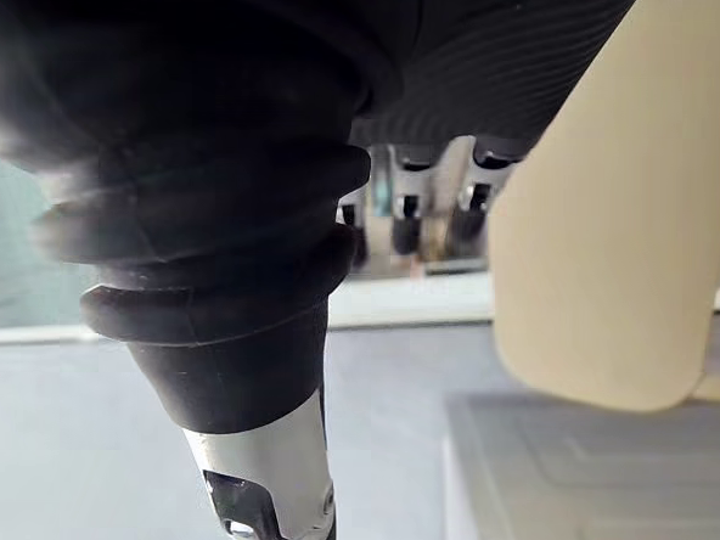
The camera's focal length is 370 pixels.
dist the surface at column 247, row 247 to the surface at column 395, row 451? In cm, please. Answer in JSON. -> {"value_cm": 68}
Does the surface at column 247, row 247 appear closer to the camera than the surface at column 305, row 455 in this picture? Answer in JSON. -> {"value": true}
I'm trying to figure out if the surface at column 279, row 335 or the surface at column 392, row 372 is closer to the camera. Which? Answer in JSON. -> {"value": "surface at column 279, row 335"}
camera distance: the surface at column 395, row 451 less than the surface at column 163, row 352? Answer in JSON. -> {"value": false}
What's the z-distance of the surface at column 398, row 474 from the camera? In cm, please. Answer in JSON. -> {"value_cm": 65}
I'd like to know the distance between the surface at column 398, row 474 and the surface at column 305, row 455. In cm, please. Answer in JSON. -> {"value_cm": 67}
